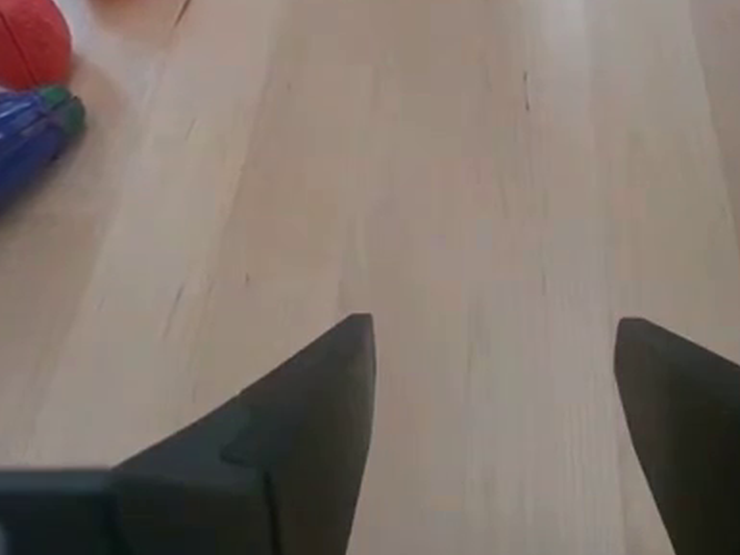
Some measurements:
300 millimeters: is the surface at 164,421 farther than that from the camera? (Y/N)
N.
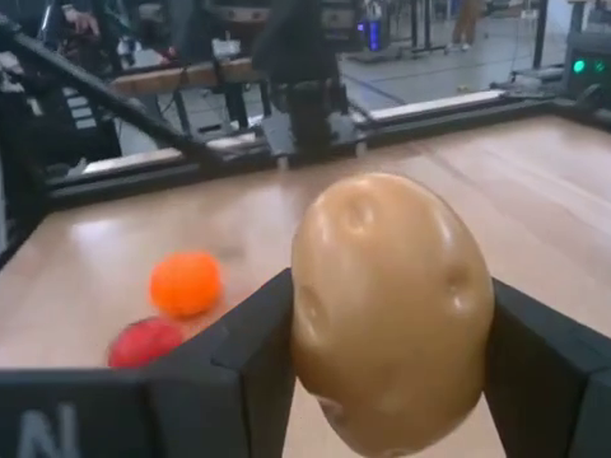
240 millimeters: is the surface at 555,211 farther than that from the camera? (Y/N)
Y.
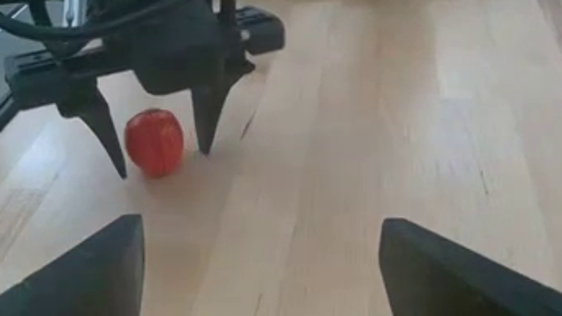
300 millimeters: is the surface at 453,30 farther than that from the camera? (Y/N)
Y.
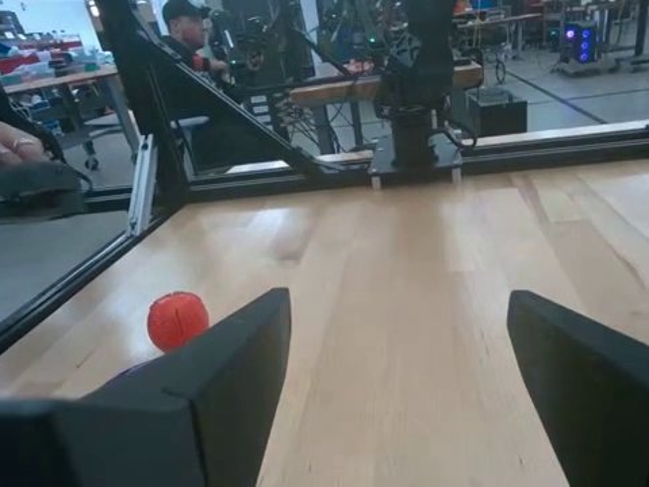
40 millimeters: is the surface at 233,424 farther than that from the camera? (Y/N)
Y.
